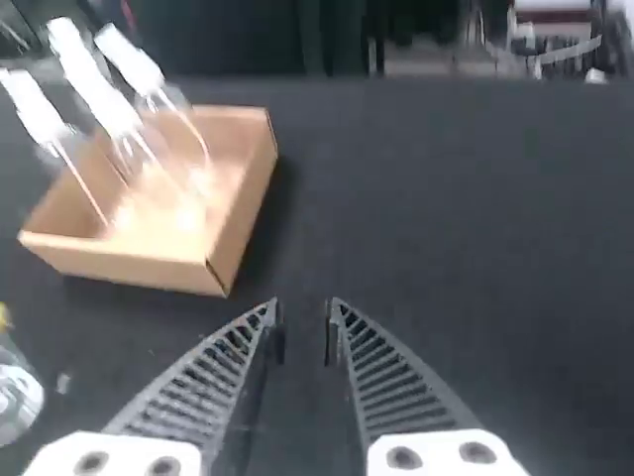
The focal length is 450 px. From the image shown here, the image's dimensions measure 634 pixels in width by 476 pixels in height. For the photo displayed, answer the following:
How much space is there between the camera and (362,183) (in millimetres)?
354

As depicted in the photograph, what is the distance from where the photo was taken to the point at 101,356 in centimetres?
30.9

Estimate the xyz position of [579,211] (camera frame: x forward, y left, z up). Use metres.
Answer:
(0.314, -0.178, 0.019)

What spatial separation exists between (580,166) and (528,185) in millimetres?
42

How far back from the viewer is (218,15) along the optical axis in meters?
0.631

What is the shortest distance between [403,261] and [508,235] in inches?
2.95

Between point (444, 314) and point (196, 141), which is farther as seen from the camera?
point (196, 141)

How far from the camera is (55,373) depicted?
30.7 centimetres

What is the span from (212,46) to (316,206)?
0.448m

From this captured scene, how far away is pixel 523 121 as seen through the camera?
365 mm

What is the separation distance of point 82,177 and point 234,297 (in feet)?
0.567

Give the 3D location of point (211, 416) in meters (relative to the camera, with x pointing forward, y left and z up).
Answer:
(0.087, 0.022, -0.035)

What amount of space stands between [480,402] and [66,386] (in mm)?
267

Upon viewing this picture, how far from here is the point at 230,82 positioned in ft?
1.481

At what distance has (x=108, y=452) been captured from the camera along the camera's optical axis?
0.074 metres

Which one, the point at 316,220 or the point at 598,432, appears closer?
the point at 598,432

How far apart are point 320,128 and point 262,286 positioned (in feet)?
0.516

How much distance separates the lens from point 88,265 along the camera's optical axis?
32.8 centimetres

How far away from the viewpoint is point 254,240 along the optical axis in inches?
13.44

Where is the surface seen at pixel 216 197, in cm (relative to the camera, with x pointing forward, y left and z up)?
(36.9, 8.9, 3.4)

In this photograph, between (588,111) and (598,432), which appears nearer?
(598,432)
